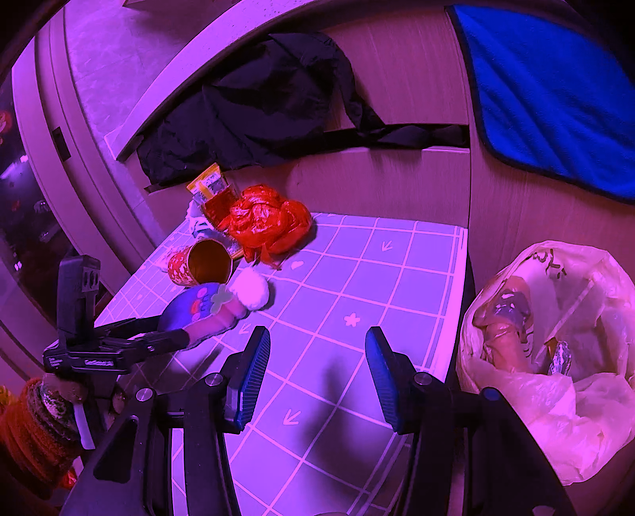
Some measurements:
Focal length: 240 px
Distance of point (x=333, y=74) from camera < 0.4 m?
Yes.
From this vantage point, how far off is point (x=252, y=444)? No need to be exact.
Around 0.15 m.
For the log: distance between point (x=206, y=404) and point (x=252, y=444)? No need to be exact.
Around 0.13 m, point to point.
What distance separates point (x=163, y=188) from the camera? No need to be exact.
Maybe 0.59 m.
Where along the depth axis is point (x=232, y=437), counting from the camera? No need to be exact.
About 0.16 m.
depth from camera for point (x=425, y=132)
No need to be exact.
Approximately 0.21 m.
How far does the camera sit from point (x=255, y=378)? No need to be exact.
It's about 0.09 m away.
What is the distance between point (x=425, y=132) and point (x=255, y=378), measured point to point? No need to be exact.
Around 0.27 m.
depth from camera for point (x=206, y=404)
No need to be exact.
It's 0.06 m away.
